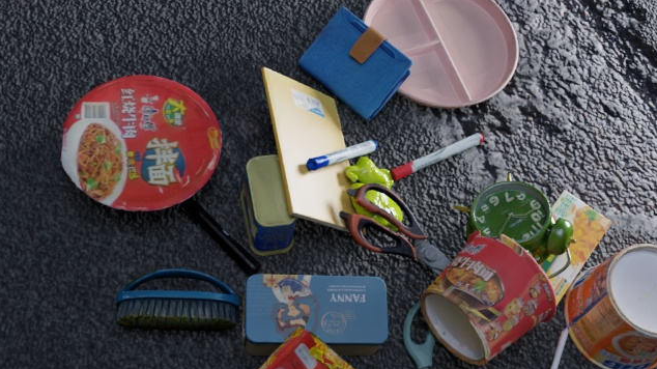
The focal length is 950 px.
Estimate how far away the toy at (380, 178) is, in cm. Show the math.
Edges: (362, 156), (385, 226)
Physical size parallel to the image plane ≈ 9.5 cm
Size in pixels = √((385 − 362)² + (226 − 156)²) = 74 px
Distance from the camera = focal length × physical size / size in pixels = 950 × 9.5 / 74 = 122.0 cm
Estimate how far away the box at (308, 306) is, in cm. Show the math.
Edges: (244, 314), (388, 314)
Physical size parallel to the image plane ≈ 17.2 cm
Size in pixels = 388 − 244 = 144 px
Distance from the camera = focal length × physical size / size in pixels = 950 × 17.2 / 144 = 113.5 cm
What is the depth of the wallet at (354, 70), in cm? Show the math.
Edges: (318, 34), (394, 94)
Physical size parallel to the image plane ≈ 13.3 cm
Size in pixels = √((394 − 318)² + (94 − 34)²) = 97 px
Distance from the camera = focal length × physical size / size in pixels = 950 × 13.3 / 97 = 130.3 cm
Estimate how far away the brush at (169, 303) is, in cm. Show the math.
Edges: (115, 297), (240, 300)
Physical size parallel to the image plane ≈ 14.6 cm
Size in pixels = √((240 − 115)² + (300 − 297)²) = 125 px
Distance from the camera = focal length × physical size / size in pixels = 950 × 14.6 / 125 = 111.0 cm
